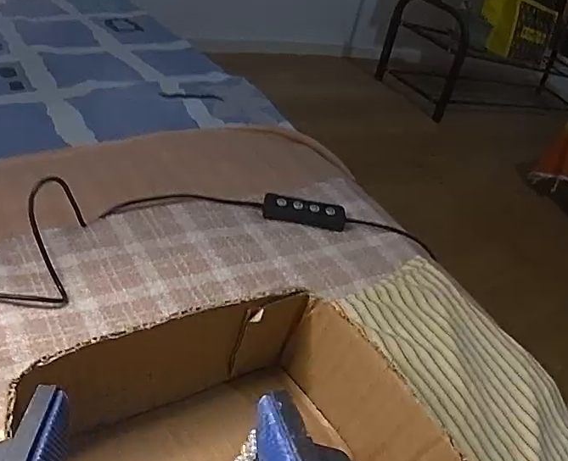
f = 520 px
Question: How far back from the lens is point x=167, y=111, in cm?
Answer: 57.3 cm.

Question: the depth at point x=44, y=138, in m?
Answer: 0.471 m.

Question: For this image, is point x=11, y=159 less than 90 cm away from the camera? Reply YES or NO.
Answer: YES.

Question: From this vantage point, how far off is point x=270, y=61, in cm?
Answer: 181.8 cm.

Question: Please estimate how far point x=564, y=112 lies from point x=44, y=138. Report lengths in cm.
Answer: 284.8 cm.

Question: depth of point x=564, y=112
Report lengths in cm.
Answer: 258.2 cm.

